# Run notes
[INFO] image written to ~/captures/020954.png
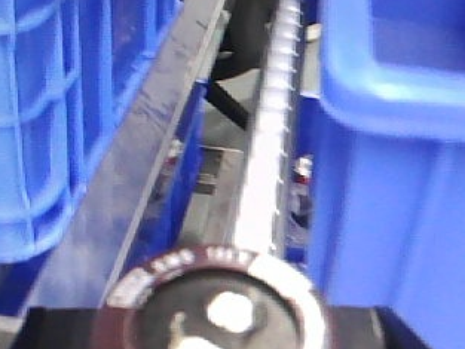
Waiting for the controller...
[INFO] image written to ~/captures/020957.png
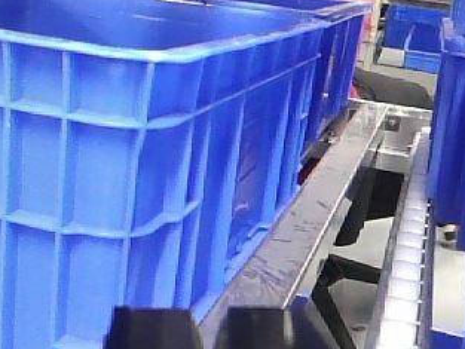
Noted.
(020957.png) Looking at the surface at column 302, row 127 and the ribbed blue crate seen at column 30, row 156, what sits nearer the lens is the ribbed blue crate seen at column 30, row 156.
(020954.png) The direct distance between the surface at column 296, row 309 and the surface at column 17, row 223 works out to 12.3 inches.
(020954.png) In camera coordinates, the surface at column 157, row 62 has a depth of 22.6 inches.
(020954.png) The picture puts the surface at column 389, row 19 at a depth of 27.4 inches.
